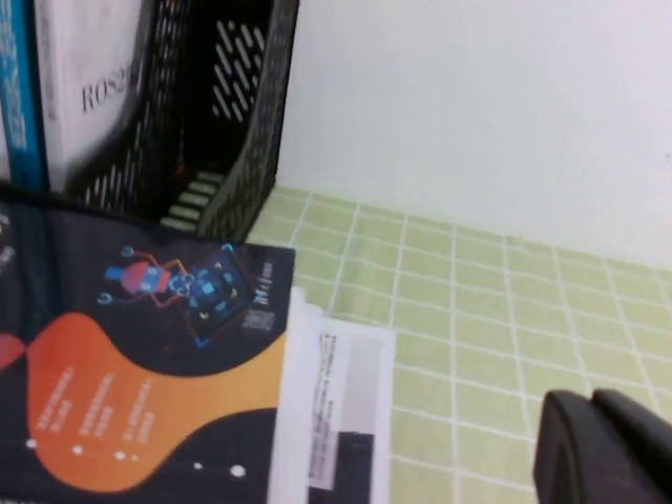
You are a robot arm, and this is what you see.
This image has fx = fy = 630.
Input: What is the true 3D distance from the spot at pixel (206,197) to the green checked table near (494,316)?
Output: 281 mm
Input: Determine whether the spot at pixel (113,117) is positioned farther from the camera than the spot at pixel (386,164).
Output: no
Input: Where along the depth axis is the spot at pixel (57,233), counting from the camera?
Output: 340 mm
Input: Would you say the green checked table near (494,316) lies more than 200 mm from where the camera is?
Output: yes
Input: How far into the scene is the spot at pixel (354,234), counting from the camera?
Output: 578 mm
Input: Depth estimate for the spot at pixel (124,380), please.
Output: 264 mm
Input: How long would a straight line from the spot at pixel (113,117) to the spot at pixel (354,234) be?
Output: 226 mm
